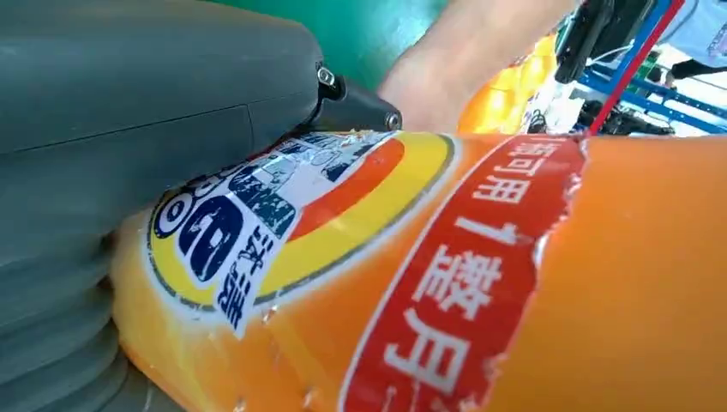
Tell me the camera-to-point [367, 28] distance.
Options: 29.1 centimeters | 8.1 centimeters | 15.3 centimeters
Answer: 29.1 centimeters
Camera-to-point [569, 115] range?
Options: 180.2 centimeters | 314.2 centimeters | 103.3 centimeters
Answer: 103.3 centimeters
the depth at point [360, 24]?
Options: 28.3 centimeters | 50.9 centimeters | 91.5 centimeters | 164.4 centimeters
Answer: 28.3 centimeters
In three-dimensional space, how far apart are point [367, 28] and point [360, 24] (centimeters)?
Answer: 0.9 centimeters
